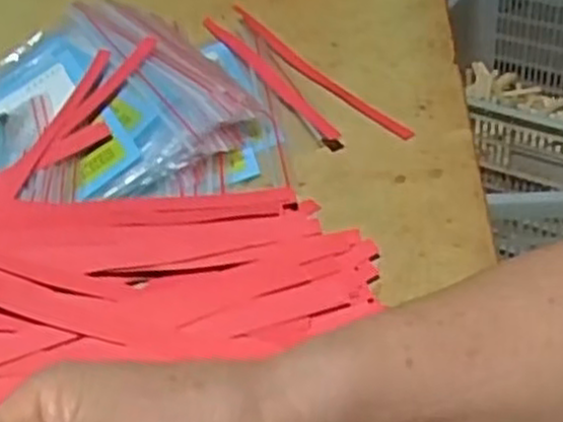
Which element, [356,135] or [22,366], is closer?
[22,366]

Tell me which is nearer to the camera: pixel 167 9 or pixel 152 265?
pixel 152 265

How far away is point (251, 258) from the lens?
1.410ft

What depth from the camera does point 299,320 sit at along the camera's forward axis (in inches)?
15.59

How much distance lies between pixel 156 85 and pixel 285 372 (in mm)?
281

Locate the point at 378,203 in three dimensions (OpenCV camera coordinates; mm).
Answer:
(57, -4, 462)

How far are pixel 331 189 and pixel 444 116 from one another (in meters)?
0.093

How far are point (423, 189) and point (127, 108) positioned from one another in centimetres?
19.3

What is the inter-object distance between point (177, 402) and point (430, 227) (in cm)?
22.8

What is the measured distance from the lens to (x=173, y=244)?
43.7cm

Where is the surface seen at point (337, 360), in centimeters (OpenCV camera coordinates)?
(1.9, 5.1, 27.3)

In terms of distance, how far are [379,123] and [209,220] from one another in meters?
0.139

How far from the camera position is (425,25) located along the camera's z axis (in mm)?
588

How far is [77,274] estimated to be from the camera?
0.423m

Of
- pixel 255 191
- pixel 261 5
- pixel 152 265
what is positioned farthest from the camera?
pixel 261 5

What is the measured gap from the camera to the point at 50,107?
1.713 ft

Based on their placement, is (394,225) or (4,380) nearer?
(4,380)

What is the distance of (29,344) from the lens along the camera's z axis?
1.275 ft

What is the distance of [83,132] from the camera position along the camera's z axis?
495 mm

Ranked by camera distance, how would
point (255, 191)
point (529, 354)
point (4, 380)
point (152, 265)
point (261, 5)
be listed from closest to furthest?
point (529, 354) < point (4, 380) < point (152, 265) < point (255, 191) < point (261, 5)

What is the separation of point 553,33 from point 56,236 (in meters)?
1.284

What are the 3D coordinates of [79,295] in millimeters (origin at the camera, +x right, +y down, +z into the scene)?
(-103, 43, 408)

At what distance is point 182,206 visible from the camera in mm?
459
